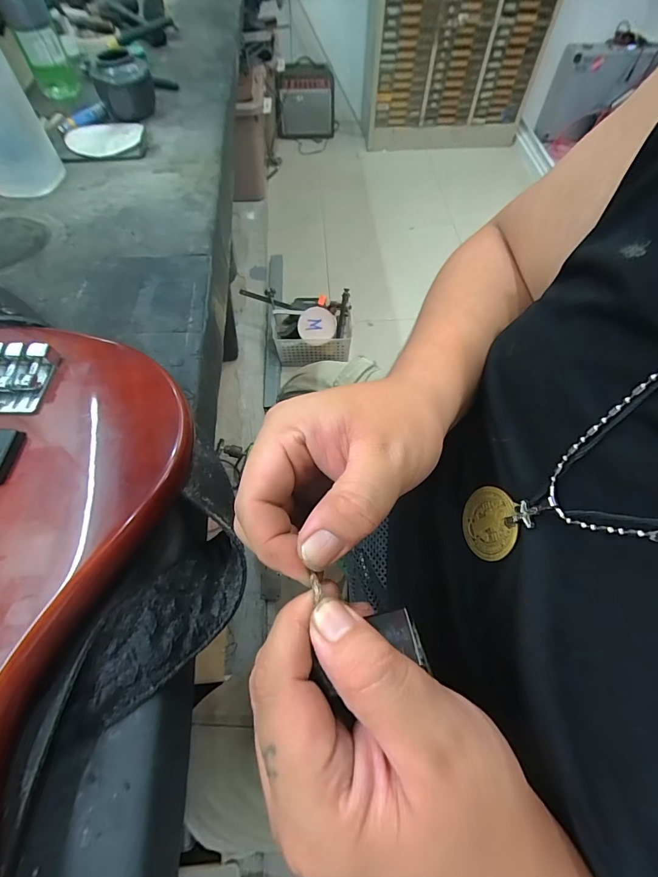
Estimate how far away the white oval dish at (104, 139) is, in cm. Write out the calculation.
Opposite edges: (64, 142), (144, 135)
Real size ≈ 12.6 cm
Size in pixels = √((144 - 64)² + (142 - 135)²) = 80 px
Focal length ≈ 380 px
Distance from the camera = focal length × real size / size in pixels = 380 × 12.6 / 80 = 59.9 cm
